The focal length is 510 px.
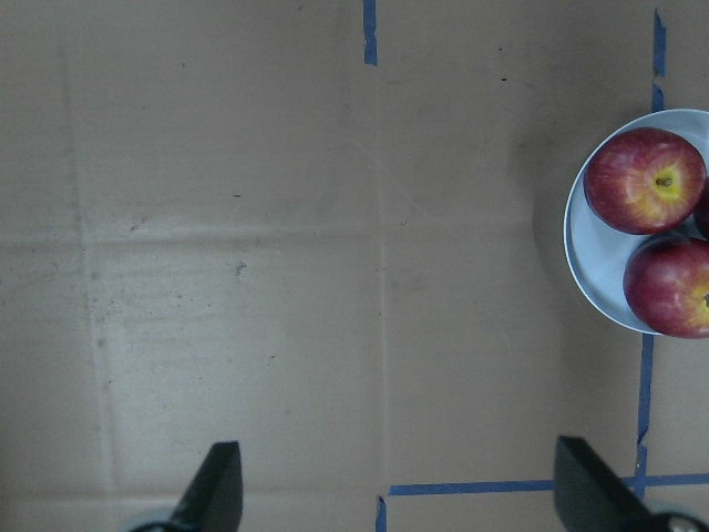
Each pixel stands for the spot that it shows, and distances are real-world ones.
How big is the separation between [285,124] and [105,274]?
19.9 cm

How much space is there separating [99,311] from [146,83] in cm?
19.6

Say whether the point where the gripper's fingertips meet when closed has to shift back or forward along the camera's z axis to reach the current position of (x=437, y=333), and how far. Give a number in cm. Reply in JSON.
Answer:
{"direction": "forward", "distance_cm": 28.6}

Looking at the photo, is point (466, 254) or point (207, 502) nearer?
point (207, 502)

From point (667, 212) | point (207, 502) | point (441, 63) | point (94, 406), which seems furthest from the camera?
point (94, 406)

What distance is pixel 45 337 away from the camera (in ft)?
1.458

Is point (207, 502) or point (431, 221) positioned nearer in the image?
point (207, 502)

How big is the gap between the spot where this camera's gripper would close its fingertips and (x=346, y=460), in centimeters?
32.3

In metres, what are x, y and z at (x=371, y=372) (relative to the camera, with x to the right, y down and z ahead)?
(0.014, 0.092, 0.451)

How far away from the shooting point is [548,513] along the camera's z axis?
46.9 cm

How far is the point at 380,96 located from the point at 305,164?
8.3 centimetres

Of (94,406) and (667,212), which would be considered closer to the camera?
(667,212)

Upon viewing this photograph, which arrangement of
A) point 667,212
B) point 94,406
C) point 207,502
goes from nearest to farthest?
point 207,502 → point 667,212 → point 94,406

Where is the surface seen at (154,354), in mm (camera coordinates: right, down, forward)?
(-175, 75, 447)

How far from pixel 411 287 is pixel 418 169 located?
0.100 m

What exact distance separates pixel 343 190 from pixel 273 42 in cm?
13.0

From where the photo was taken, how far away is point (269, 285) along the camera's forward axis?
0.440 metres

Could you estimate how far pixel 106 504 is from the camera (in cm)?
46.5

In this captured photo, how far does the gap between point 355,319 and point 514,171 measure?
0.183 m

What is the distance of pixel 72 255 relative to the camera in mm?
435

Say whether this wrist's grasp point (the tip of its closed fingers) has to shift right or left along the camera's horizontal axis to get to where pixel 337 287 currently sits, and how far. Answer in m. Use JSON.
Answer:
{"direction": "left", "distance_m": 0.028}

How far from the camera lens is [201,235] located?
1.424 ft

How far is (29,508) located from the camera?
465mm

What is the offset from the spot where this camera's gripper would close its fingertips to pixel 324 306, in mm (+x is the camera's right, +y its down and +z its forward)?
(-40, -25, 282)

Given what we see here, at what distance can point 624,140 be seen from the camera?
374 mm

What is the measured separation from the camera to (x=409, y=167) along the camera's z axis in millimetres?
428

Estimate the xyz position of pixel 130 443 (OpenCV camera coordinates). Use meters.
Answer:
(-0.201, 0.157, 0.458)
